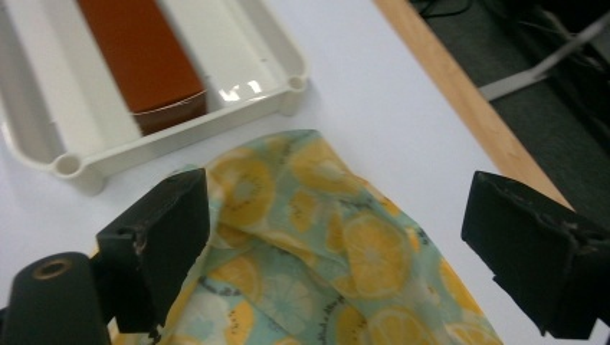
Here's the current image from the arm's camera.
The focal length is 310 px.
(1) what depth is the point at x=410, y=45 at
No need to be exact. Write numbers in words.
Solution: thirty-eight centimetres
(2) Could you tell me how far apart the point at x=438, y=99 and the point at x=410, y=45 really are? No need to be exact. Write numbers in words.
Solution: nine centimetres
(3) Is the point at x=438, y=99 less than 60 centimetres out from the lens? (Y/N)
Solution: Y
(4) What distance is the point at x=144, y=122 from the camera at? No need to be exact. Write numbers in words.
Solution: nineteen centimetres
